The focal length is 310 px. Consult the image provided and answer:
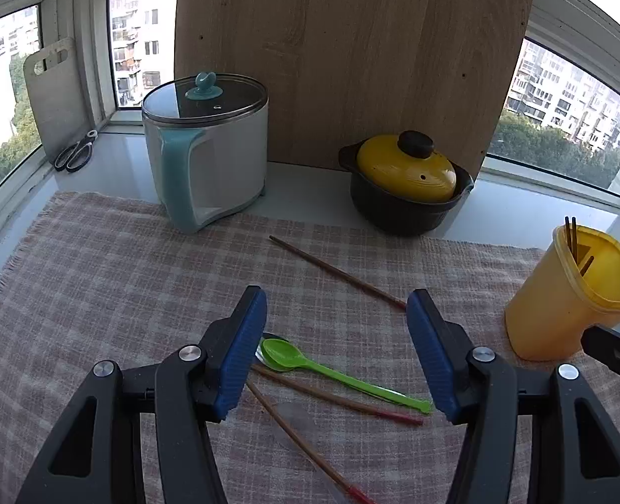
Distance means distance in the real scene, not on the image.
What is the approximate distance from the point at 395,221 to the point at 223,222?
9.01 inches

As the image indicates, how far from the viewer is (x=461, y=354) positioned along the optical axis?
7.7 cm

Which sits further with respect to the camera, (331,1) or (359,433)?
(331,1)

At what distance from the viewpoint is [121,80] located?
0.52 metres

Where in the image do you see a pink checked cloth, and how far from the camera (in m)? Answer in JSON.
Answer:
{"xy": [99, 280], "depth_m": 0.316}

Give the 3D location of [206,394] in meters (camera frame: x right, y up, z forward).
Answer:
(-0.027, -0.038, 0.071)

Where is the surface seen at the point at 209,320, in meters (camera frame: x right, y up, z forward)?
(-0.107, -0.074, 0.310)

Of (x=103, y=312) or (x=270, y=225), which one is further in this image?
(x=270, y=225)

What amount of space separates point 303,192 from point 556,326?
390 millimetres

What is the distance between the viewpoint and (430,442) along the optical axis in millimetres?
238

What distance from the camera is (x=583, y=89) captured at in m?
0.41

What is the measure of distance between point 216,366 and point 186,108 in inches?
12.83

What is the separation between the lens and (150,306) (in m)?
0.31

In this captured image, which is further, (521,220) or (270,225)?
(521,220)

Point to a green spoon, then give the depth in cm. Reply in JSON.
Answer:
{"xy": [333, 373], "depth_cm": 27.8}

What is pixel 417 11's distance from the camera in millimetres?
319

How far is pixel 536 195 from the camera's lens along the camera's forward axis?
0.55 meters

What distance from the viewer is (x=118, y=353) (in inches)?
10.46

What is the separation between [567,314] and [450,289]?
0.530ft
